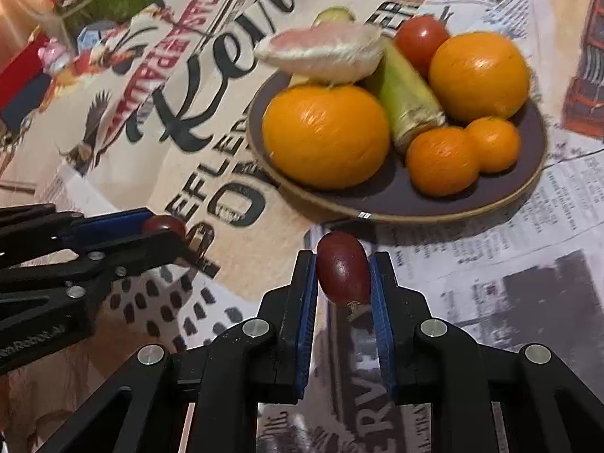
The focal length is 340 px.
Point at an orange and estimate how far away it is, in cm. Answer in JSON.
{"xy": [326, 137], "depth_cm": 15.1}
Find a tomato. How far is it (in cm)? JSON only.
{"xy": [421, 34], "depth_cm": 22.6}
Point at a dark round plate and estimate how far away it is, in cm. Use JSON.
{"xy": [387, 196], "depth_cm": 17.2}
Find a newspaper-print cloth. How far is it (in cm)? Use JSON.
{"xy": [593, 287], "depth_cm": 13.4}
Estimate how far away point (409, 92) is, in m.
0.182
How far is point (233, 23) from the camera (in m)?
0.308
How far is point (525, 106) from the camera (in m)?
0.208
